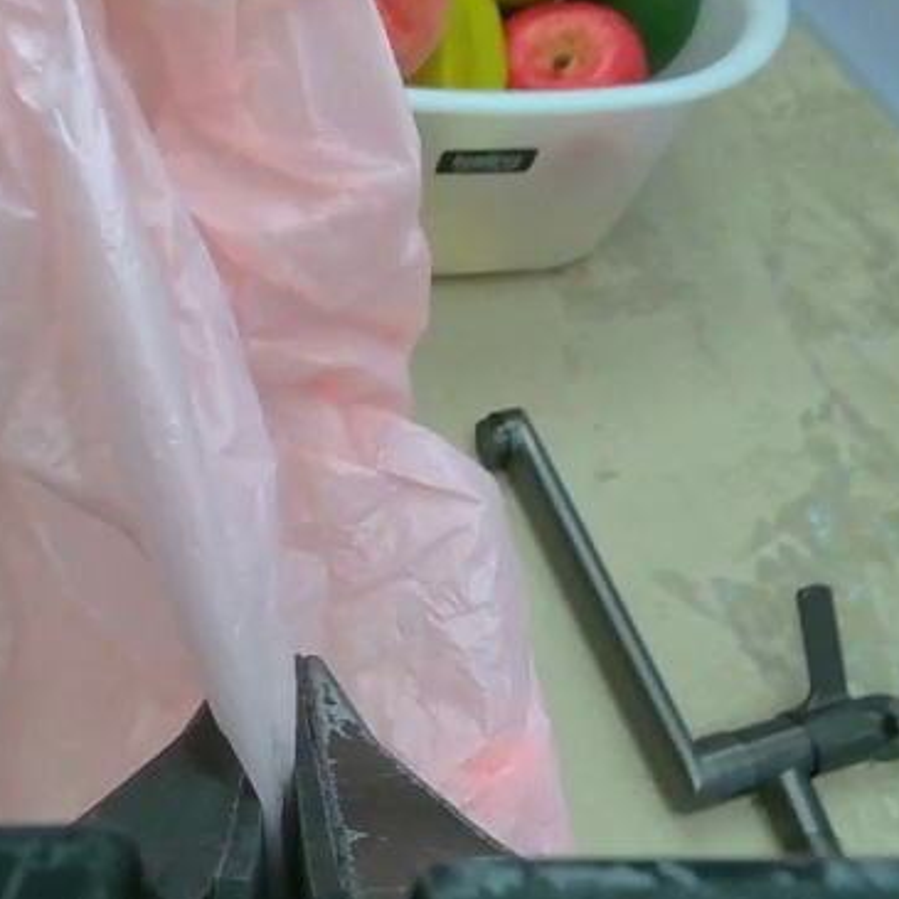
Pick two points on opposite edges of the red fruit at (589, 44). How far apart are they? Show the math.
Physical size: about 6.0 cm
Edge pixels: (506, 44), (641, 44)
Apparent size = 641 - 506 = 135 px
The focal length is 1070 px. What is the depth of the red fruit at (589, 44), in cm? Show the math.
Depth = focal length * physical size / apparent size = 1070 * 6.0 / 135 = 47.6 cm
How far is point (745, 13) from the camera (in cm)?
48.0
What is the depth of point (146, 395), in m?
0.105
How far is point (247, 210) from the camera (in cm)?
16.5
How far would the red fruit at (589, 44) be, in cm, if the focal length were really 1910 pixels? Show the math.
Depth = focal length * physical size / apparent size = 1910 * 6.0 / 135 = 84.9 cm
